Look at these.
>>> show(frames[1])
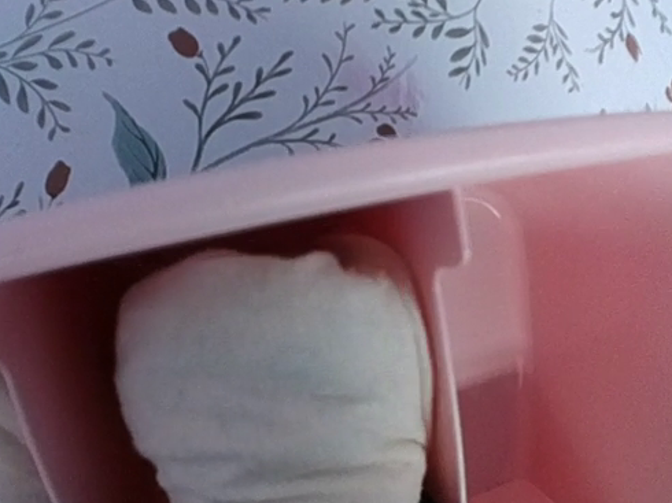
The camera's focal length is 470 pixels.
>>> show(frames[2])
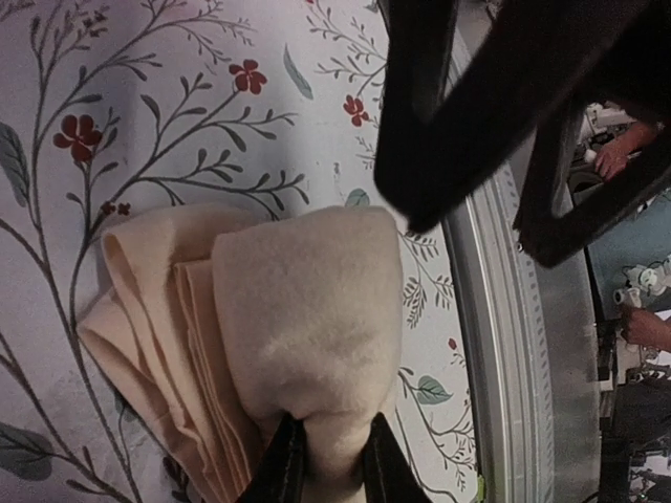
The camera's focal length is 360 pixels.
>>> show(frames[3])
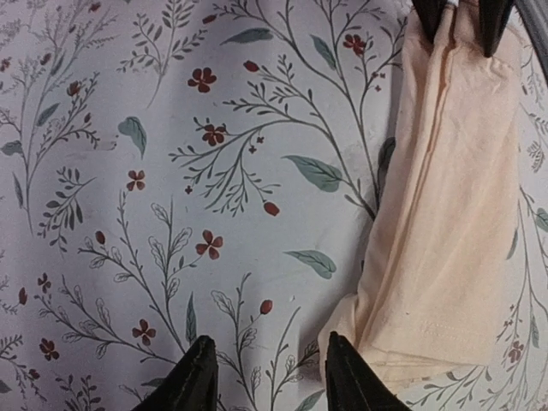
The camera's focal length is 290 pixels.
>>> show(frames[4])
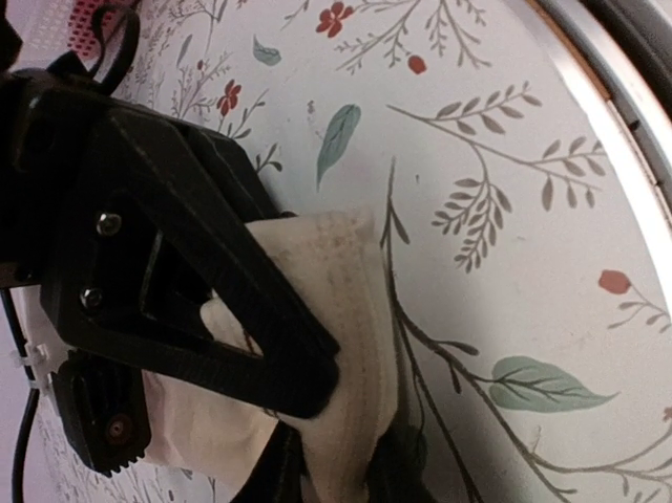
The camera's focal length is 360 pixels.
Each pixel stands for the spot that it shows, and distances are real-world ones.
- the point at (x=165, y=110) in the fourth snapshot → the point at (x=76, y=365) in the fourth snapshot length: 0.158 m
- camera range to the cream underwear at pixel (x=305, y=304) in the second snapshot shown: 0.076 m
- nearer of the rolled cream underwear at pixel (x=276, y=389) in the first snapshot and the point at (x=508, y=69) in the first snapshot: The rolled cream underwear at pixel (x=276, y=389) in the first snapshot
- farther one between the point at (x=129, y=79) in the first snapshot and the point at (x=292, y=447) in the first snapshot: The point at (x=129, y=79) in the first snapshot
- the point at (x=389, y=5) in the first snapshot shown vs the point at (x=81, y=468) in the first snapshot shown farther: The point at (x=389, y=5) in the first snapshot shown
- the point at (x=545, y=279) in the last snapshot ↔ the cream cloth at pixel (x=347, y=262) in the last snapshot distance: 0.050 m
